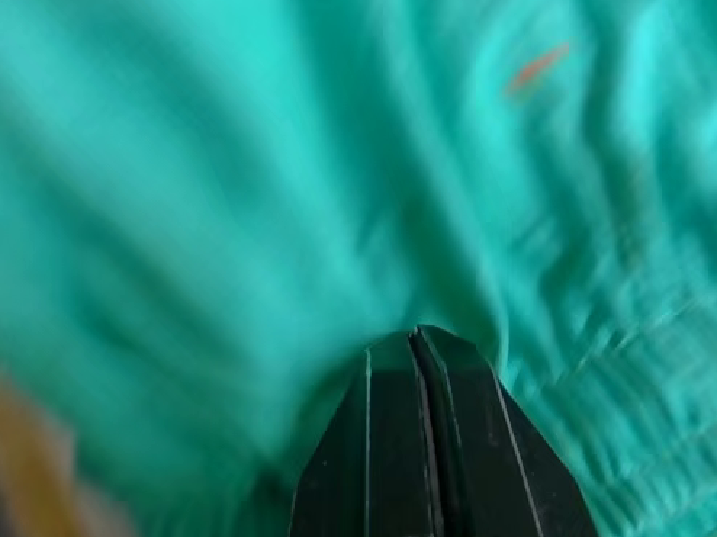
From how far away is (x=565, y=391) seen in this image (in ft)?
0.314

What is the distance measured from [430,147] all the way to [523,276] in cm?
2.7

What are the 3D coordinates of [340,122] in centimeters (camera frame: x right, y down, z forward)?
(-0.3, -2.2, 8.8)

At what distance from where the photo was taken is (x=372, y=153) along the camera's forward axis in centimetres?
9.0

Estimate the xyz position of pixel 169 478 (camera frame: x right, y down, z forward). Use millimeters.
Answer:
(-32, 35, 95)

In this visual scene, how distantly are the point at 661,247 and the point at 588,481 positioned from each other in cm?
4.3

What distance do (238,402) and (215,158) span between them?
3.6cm

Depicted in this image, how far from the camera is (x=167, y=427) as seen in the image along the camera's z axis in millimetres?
92

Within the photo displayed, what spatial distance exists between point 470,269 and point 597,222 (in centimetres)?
2.5

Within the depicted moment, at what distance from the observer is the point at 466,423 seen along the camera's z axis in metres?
0.067

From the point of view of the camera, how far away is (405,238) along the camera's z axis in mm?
93

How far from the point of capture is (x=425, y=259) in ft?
0.307

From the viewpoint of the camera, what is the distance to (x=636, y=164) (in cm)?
9.8

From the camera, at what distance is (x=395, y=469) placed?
0.062m

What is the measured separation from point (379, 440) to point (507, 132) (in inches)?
2.23

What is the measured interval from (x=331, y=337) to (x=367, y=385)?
0.055 ft

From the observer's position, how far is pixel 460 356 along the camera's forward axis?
7.9cm

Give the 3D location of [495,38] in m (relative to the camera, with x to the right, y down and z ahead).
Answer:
(0.022, -0.037, 0.093)
